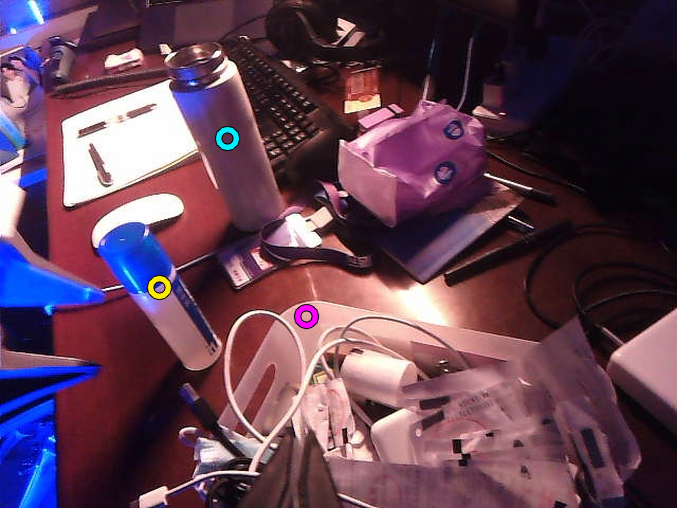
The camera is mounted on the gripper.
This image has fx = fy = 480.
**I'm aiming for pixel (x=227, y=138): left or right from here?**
Looks like left.

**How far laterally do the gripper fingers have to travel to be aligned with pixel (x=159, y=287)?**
Should be 13.6 cm left.

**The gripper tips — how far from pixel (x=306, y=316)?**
Pixel (x=306, y=316) is 26.1 cm away.

